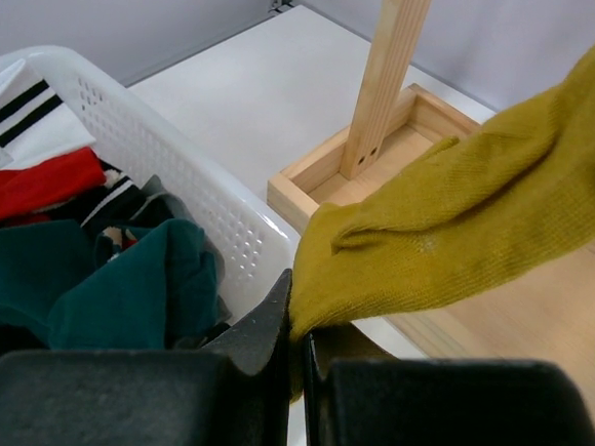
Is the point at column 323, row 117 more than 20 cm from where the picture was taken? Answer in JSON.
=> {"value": true}
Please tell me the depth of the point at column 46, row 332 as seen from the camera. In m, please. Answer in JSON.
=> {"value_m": 0.265}
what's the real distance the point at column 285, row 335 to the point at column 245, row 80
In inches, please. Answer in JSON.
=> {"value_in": 19.7}
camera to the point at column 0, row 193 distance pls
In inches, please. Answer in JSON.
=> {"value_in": 11.9}
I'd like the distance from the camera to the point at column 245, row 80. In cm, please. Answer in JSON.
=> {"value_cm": 53.6}
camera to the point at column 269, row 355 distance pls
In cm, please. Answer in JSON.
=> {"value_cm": 7.3}
